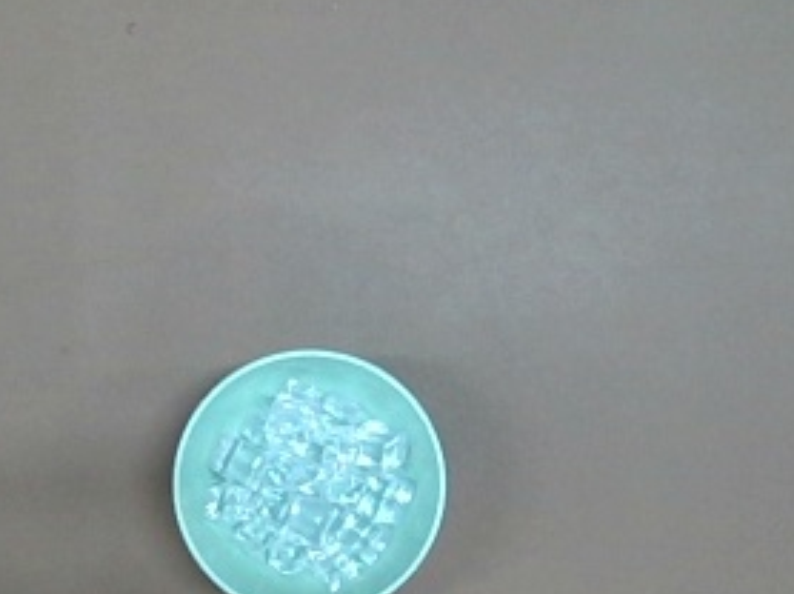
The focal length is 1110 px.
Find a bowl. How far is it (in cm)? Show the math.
Location: (309, 489)
Opposite edges: (213, 389), (405, 580)
Size in pixels = sqrt((405 - 213)^2 + (580 - 389)^2) = 271 px
True size: about 13.6 cm
Depth = focal length * true size / size in pixels = 1110 * 13.6 / 271 = 55.7 cm
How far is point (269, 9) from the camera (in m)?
0.57
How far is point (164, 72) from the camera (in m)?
0.58
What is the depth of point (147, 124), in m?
0.58
